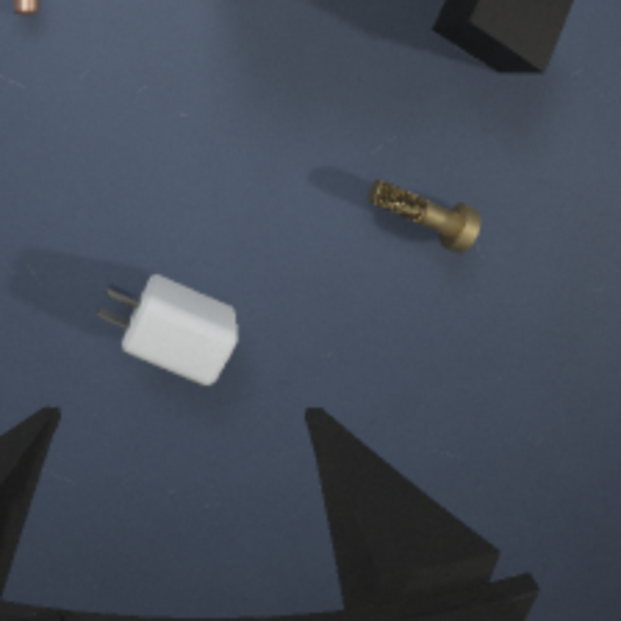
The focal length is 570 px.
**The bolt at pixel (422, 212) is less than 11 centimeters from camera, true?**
no

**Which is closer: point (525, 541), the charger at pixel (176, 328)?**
the charger at pixel (176, 328)

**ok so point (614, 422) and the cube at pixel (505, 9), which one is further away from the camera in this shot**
point (614, 422)

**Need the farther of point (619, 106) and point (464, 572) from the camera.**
point (619, 106)

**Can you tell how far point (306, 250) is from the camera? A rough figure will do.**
about 27 centimeters

